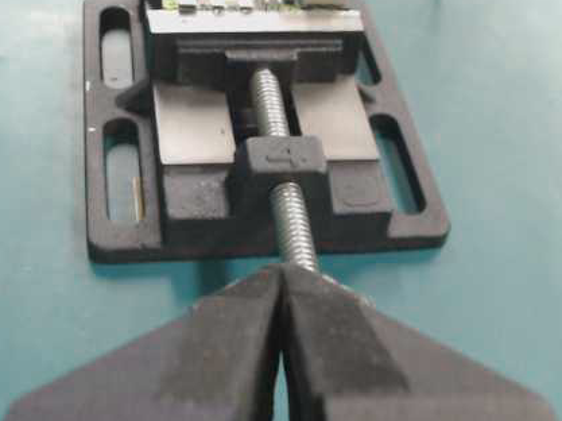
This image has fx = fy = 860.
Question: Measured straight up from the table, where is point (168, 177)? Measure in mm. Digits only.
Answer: 29

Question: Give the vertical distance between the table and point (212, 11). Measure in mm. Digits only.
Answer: 56

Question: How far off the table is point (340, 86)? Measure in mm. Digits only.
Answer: 31

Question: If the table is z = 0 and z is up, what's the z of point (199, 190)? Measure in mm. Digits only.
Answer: 28

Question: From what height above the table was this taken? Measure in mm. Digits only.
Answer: 292

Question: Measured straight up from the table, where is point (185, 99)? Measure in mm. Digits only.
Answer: 30

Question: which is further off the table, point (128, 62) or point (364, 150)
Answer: point (364, 150)

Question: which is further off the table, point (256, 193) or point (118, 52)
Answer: point (256, 193)

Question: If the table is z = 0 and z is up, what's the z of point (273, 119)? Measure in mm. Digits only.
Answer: 44

